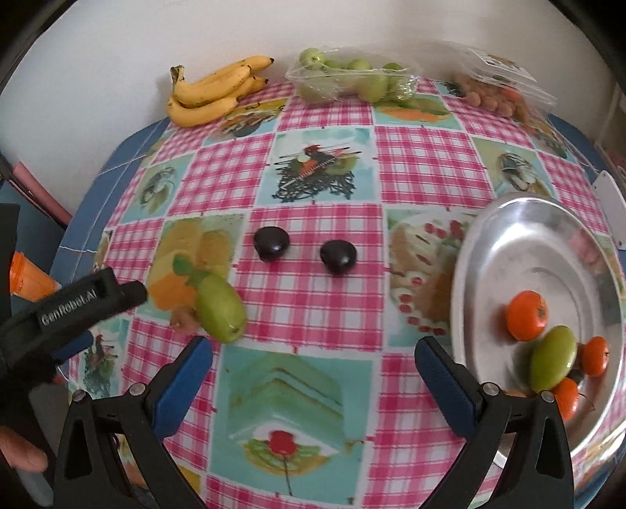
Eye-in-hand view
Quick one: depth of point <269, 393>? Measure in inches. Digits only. 6.0
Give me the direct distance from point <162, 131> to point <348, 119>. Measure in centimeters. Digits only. 40.9
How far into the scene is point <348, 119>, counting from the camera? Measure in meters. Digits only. 0.254
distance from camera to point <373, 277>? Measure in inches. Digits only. 6.8
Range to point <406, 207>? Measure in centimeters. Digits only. 19.1
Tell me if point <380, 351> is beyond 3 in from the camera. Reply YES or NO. YES
